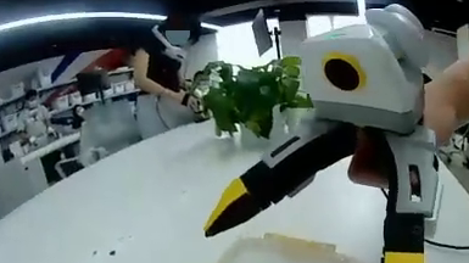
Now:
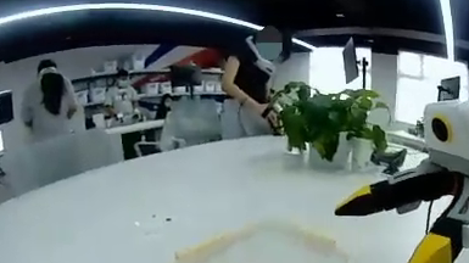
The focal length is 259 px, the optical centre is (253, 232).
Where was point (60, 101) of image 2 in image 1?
out of view
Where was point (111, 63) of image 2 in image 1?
[18, 86]
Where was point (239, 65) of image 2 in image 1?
[148, 57]
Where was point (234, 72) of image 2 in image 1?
[145, 66]
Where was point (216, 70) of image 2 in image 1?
[122, 69]
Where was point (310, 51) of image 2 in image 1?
[215, 32]
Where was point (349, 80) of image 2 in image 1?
[261, 53]
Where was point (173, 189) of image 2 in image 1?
[107, 209]
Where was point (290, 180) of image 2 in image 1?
[231, 168]
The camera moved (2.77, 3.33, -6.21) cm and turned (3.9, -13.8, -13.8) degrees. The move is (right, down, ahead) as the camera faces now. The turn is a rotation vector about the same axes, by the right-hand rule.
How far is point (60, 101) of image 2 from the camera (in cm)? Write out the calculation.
Same point in image 1: out of view, so can't triangulate
Depth by eye ≈ 146.1 cm
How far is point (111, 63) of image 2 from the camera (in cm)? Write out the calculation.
Same point in image 1: (18, 86)
Lens distortion: too large to triangulate
Depth by eye ≈ 368.3 cm
